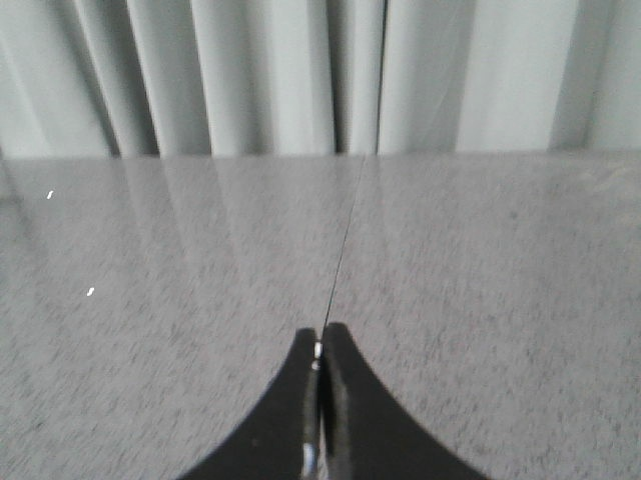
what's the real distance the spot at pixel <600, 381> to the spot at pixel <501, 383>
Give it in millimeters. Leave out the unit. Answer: 60
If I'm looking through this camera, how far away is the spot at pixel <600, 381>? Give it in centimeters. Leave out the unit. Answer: 30.7
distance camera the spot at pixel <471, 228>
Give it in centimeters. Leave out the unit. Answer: 48.7
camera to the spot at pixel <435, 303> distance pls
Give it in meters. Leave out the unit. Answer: 0.387
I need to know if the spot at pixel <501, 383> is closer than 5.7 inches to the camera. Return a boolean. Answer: false
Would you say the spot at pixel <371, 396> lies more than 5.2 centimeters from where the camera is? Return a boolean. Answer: true
